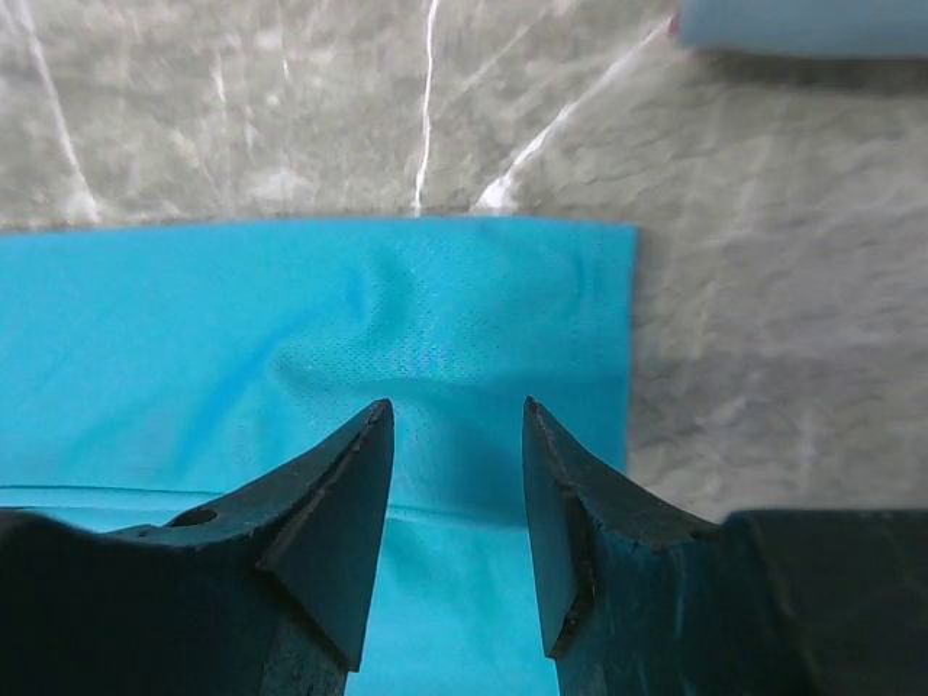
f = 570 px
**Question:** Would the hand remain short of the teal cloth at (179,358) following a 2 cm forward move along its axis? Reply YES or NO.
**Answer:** YES

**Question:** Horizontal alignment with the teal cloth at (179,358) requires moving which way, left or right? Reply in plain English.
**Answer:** Should be left.

